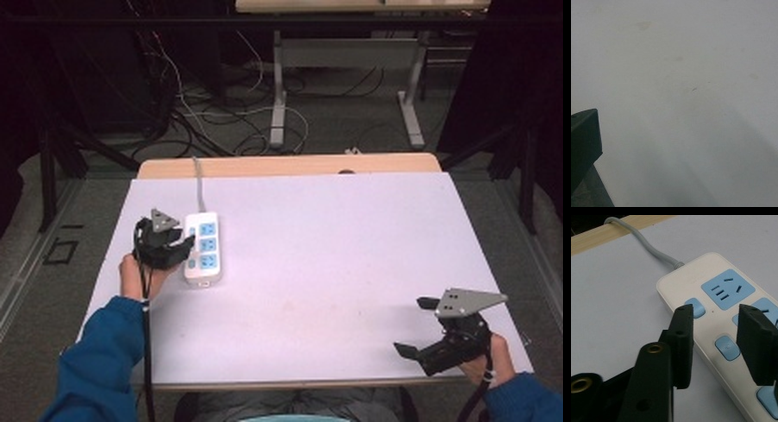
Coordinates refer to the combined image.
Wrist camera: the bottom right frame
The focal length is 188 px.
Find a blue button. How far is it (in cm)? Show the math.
Location: (727, 346)
Edges: (719, 337), (735, 357)
Span in the image = sqrt((735 - 719)^2 + (357 - 337)^2) = 26 px
True span ≈ 1.8 cm
Distance = focal length * true span / span in the image = 188 * 1.8 / 26 = 13.0 cm
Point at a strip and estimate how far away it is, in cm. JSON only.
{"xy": [727, 292], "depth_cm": 15.2}
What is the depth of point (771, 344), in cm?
7.7
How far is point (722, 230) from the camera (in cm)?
24.5
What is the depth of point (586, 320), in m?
0.192
